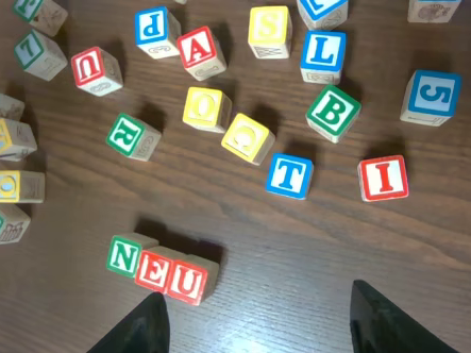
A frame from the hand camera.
Were the green-faced cube at (x=335, y=107) swapped with the blue-rimmed cube at (x=433, y=90), would the green-faced cube at (x=335, y=107) move toward the left side of the frame?
No.
If the green-faced cube at (x=335, y=107) is pushed straight away from the blue-rimmed cube at (x=433, y=90), which way does the green-faced cube at (x=335, y=107) slide in the image, left or right?
Left.
